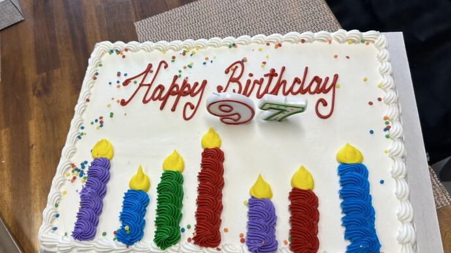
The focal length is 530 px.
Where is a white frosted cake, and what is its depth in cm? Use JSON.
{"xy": [239, 168], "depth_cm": 61.9}
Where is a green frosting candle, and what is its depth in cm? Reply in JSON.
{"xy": [169, 202], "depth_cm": 60.6}
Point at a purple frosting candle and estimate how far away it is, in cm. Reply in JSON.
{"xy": [93, 192], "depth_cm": 63.2}
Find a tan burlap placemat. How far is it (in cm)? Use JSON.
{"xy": [246, 10], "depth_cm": 79.6}
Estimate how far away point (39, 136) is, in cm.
75.5
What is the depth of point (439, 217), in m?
0.615
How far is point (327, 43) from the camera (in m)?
0.674
